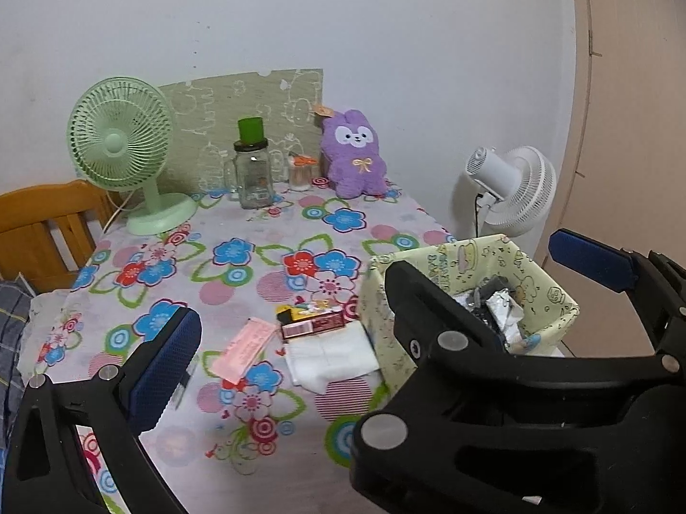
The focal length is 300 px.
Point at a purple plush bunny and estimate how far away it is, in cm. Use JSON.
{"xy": [356, 155], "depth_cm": 63.2}
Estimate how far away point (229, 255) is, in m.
0.474
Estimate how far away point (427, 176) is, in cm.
85.3
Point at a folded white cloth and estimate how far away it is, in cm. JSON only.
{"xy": [332, 358], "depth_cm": 27.3}
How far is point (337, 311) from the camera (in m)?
0.313
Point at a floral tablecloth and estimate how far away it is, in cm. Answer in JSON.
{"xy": [233, 245], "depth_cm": 49.8}
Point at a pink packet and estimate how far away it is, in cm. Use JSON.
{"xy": [244, 347], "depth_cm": 30.5}
